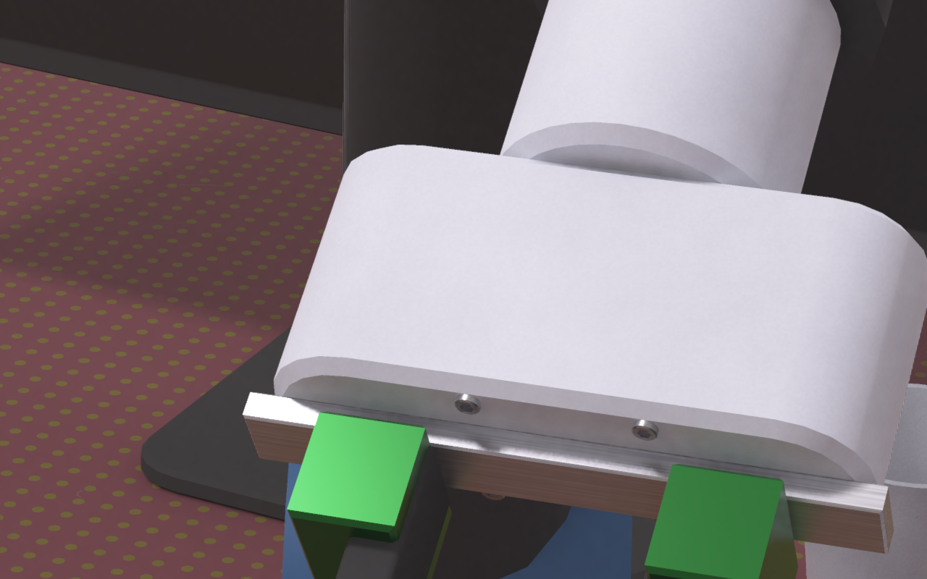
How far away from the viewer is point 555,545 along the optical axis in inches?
46.70

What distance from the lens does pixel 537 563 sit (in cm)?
118.5

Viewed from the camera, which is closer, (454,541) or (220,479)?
(454,541)

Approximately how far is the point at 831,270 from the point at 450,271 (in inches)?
2.82

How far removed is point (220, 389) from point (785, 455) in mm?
876

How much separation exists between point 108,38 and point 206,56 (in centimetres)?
4.4

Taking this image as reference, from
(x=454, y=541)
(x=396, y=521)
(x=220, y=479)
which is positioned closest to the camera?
(x=396, y=521)

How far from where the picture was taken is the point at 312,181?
1796 mm

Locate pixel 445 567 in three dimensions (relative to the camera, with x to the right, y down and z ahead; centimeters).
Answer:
(-0.5, 8.4, 117.8)

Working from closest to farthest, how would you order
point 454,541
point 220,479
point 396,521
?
point 396,521
point 454,541
point 220,479

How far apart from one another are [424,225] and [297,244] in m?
0.992

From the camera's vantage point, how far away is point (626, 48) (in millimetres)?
746

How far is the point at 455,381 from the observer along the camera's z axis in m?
0.720

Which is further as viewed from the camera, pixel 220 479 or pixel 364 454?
pixel 220 479

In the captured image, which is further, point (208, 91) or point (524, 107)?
point (208, 91)

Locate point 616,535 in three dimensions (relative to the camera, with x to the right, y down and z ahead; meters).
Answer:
(0.047, 0.075, 1.187)

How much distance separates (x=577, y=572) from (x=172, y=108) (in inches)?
28.81

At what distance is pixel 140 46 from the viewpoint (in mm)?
1534

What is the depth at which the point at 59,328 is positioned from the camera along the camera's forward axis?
1640 millimetres

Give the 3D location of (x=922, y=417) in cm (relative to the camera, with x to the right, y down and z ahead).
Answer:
(16.2, 4.6, 137.9)

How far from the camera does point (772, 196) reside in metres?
0.731

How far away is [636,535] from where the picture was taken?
1467 millimetres

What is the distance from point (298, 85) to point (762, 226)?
0.793 metres
